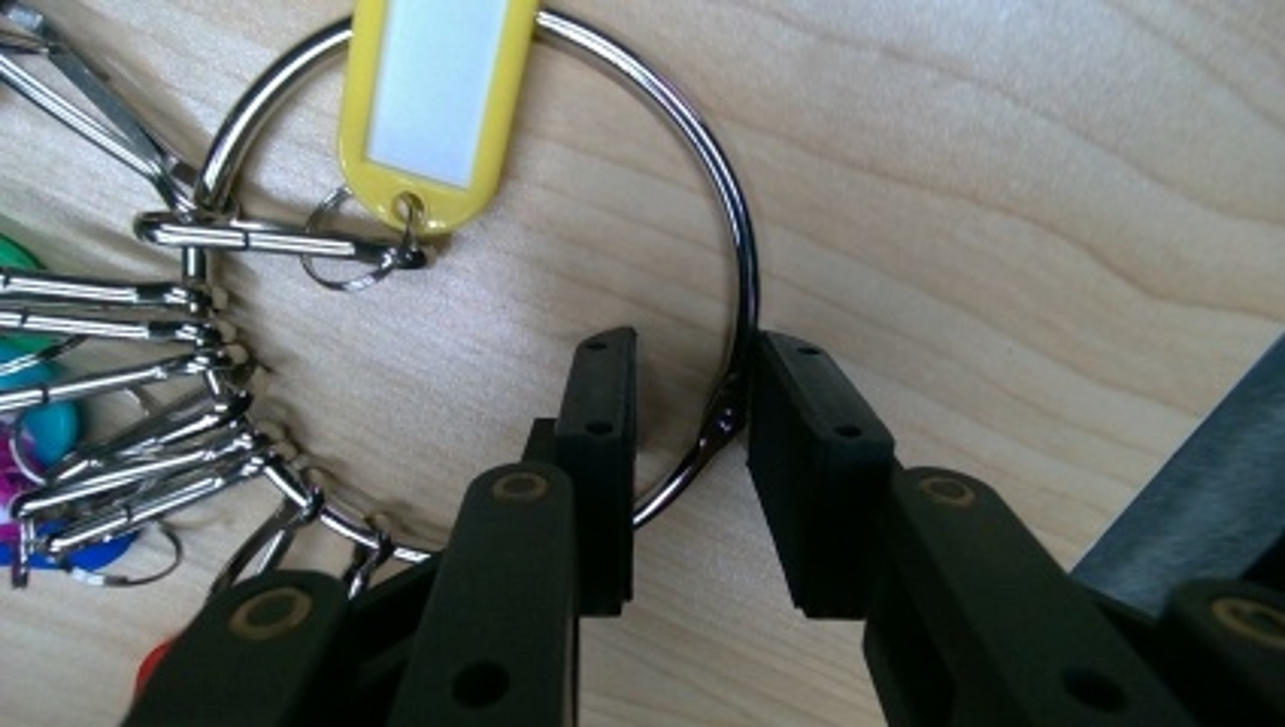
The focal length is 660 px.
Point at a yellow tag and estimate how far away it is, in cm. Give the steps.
Position in the image: (434, 49)
Edges: (343, 99), (511, 120)
Apparent size = sqrt((511 - 343)^2 + (120 - 99)^2) = 169 px
Physical size ≈ 2.2 cm
Distance = focal length * physical size / apparent size = 660 * 2.2 / 169 = 8.6 cm
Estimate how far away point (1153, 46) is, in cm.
9.3
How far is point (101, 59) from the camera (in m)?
0.090
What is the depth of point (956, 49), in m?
0.092
